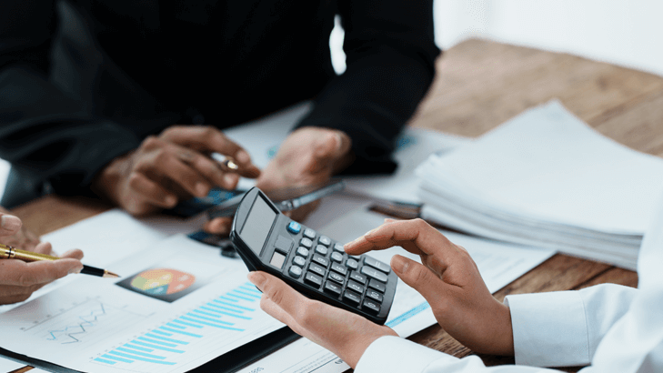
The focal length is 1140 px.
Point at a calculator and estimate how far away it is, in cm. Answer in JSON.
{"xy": [311, 260], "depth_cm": 91.2}
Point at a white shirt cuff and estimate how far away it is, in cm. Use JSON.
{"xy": [390, 371], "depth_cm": 80.8}
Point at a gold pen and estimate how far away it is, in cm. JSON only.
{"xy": [5, 251], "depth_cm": 94.2}
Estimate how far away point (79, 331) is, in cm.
92.6
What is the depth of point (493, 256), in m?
1.05
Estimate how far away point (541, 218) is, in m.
1.05
